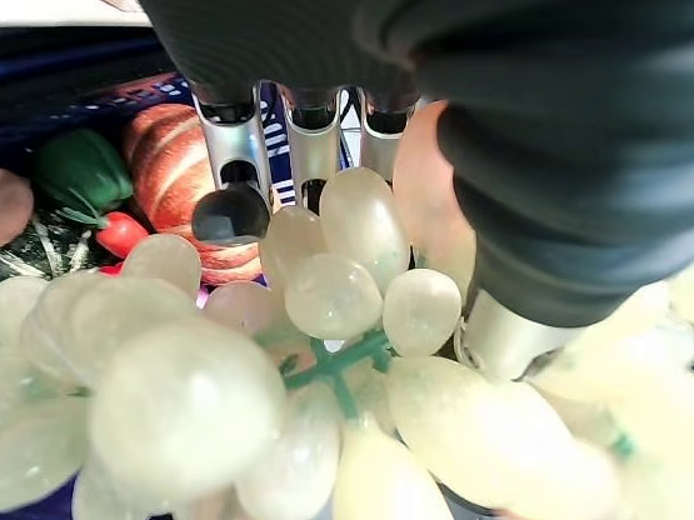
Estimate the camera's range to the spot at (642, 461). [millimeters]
That's 89mm.
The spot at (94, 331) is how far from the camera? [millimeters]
Close to 89mm.
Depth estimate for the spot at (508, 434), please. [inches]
That's 3.2in.
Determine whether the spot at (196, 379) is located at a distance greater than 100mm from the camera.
no
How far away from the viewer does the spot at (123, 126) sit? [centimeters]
Roughly 41.0cm.
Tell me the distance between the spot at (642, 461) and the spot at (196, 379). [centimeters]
Best guess: 10.2cm.
